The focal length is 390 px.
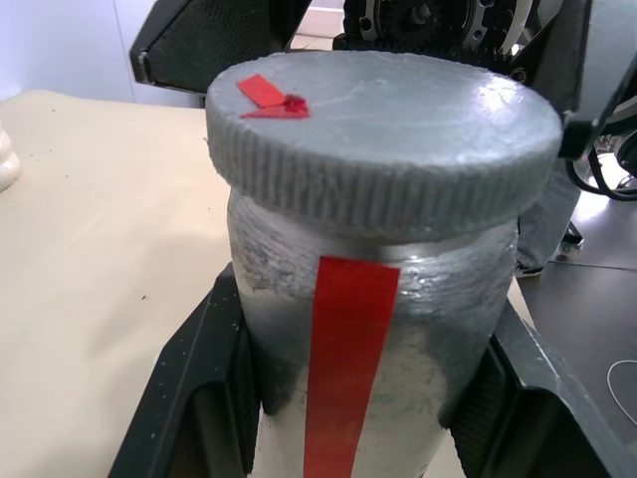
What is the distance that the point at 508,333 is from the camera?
6.4cm

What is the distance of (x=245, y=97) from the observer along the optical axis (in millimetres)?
57

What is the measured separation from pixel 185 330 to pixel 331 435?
0.030 meters

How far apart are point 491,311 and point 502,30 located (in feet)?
0.300

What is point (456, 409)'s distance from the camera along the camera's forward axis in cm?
7.0

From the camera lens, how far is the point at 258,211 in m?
0.055

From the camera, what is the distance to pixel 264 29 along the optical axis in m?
0.087

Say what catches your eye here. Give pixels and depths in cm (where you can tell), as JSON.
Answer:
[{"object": "jar", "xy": [373, 358], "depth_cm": 5.6}, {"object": "lid", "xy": [383, 128]}]

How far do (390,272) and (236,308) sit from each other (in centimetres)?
3.0

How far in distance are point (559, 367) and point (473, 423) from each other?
1.8 cm

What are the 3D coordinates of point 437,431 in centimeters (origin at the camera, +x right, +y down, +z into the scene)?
(2.2, 3.5, 7.1)

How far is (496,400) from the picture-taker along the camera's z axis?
0.061m

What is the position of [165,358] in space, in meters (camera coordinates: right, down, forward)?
(-0.024, 0.019, 0.061)

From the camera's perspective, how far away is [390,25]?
0.120 m

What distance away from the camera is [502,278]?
0.058 m
